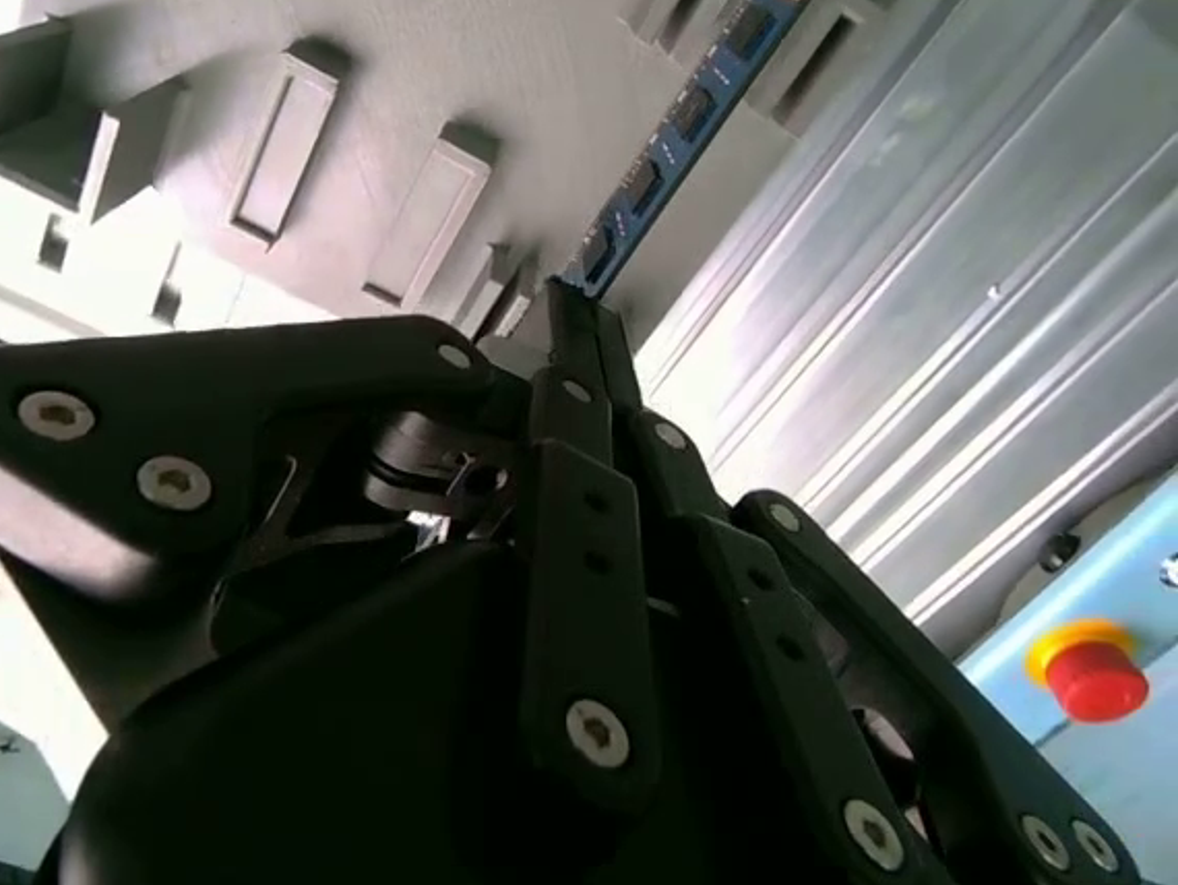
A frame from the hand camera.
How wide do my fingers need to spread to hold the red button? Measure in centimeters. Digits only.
2.7
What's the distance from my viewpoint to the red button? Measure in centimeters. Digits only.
28.0
